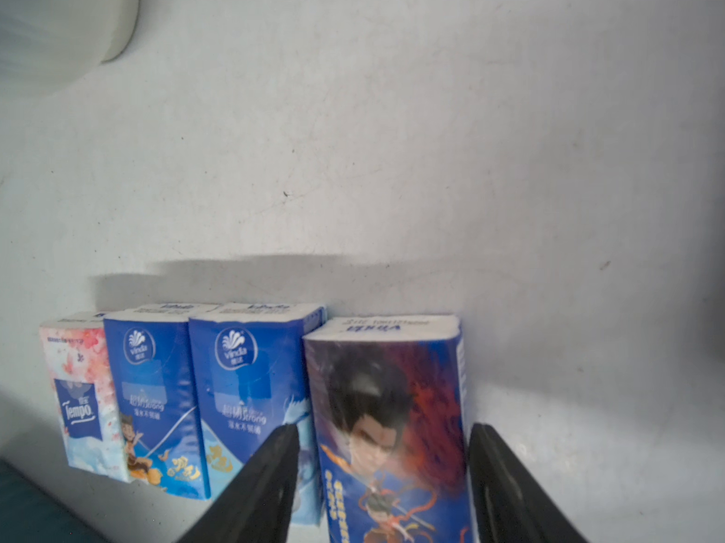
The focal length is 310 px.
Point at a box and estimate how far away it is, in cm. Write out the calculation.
Location: (384, 365)
Endpoints: (316, 434), (463, 427)
Size in pixels = √((463 - 316)² + (434 - 427)²) = 147 px
True size ≈ 4.9 cm
Depth = focal length · true size / size in pixels = 310 · 4.9 / 147 = 10.3 cm
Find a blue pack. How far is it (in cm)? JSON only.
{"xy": [146, 332], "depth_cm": 13.0}
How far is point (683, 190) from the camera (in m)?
0.088
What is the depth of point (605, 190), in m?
0.094
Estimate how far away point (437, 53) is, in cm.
10.4
